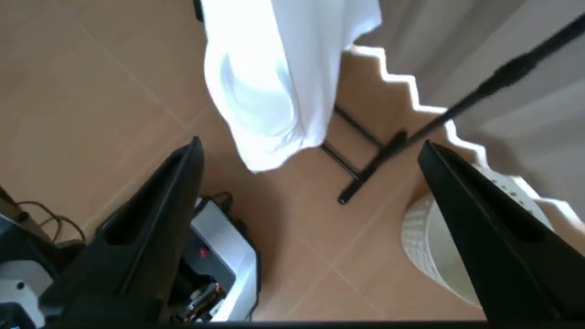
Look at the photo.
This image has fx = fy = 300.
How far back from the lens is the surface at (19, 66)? Seen from the camera, the surface at (19, 66) lies at a depth of 132.5 cm.
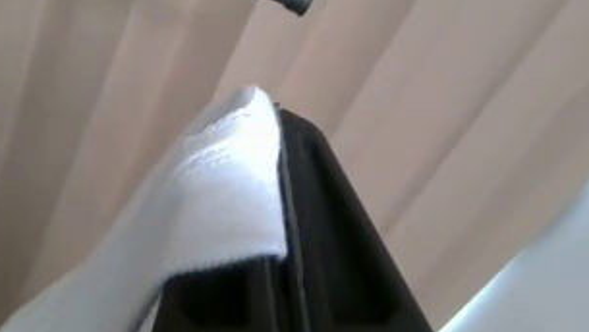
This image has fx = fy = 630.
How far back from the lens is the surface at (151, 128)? Seen from the camera, the surface at (151, 128) lies at a depth of 95.0 cm.
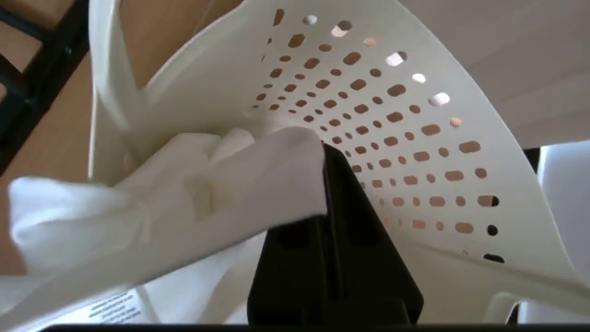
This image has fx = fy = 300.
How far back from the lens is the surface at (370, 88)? Seen from the camera, the surface at (370, 88) lies at a depth of 39.7 cm.
